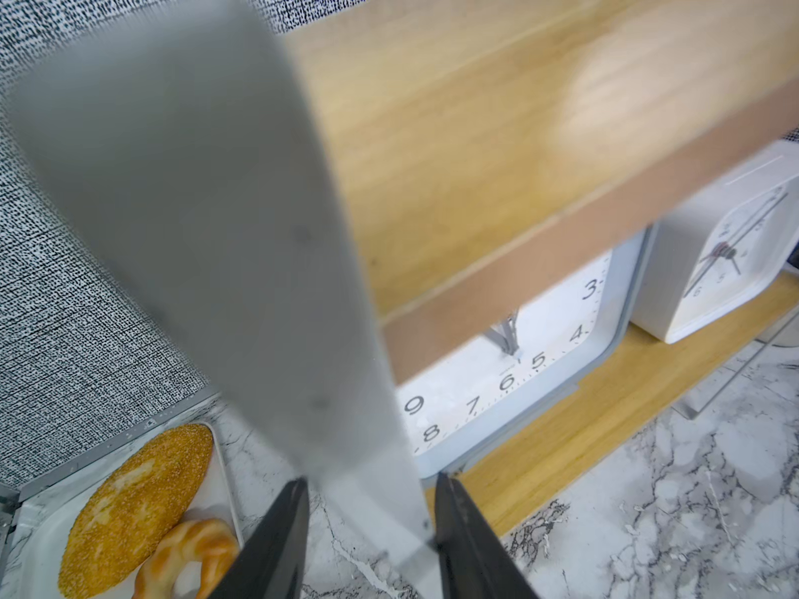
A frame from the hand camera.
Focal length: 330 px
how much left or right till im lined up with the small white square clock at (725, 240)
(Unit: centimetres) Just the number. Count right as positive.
18.0
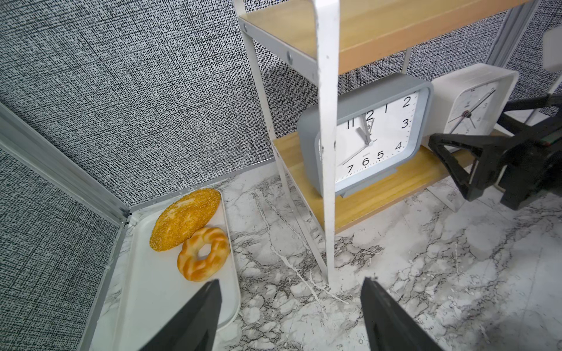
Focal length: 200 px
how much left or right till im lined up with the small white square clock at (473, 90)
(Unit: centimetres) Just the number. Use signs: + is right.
20.8
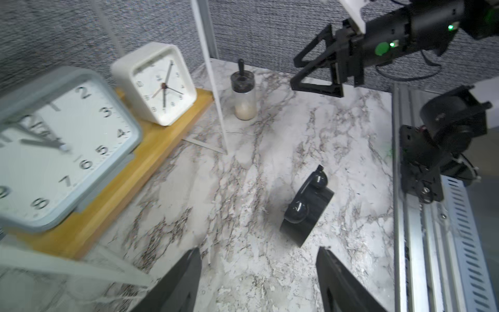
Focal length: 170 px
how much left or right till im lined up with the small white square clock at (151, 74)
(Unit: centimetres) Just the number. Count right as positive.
-13.4
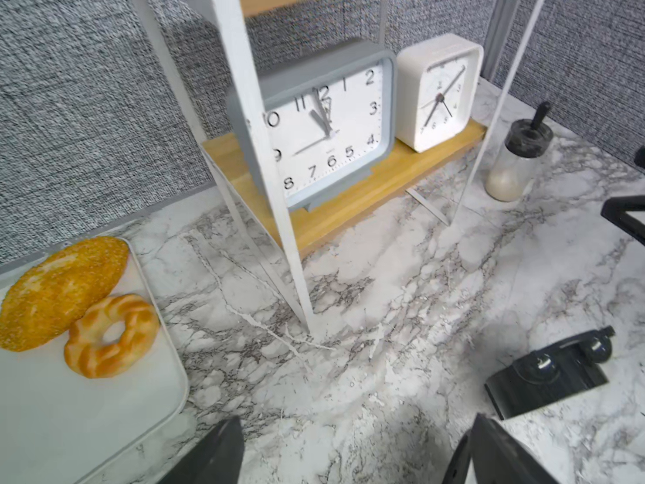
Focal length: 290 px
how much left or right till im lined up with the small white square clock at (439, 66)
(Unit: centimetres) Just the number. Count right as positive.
8.2
